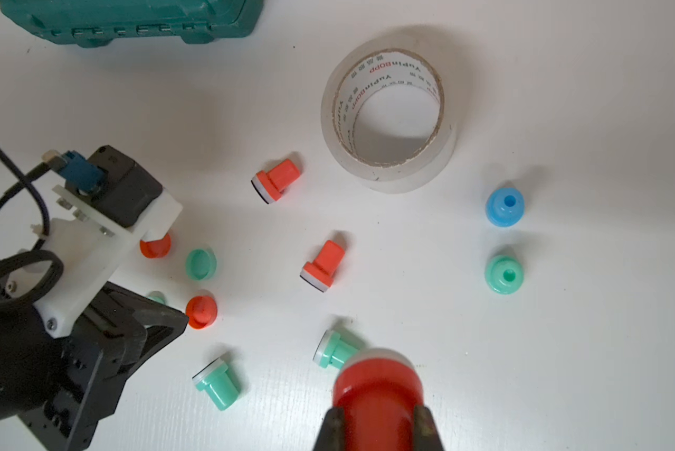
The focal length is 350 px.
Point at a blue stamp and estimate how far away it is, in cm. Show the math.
Position in the image: (504, 206)
Opposite edges: (504, 187), (506, 226)
Apparent size = √((506 − 504)² + (226 − 187)²) = 39 px
Real size ≈ 2.7 cm
Distance = focal length × real size / apparent size = 350 × 2.7 / 39 = 24.2 cm
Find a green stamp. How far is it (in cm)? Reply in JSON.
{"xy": [504, 273], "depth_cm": 24.4}
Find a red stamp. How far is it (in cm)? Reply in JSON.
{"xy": [378, 447], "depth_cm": 7.8}
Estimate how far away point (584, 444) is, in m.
0.246
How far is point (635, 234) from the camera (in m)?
0.251
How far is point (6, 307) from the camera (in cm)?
18.5
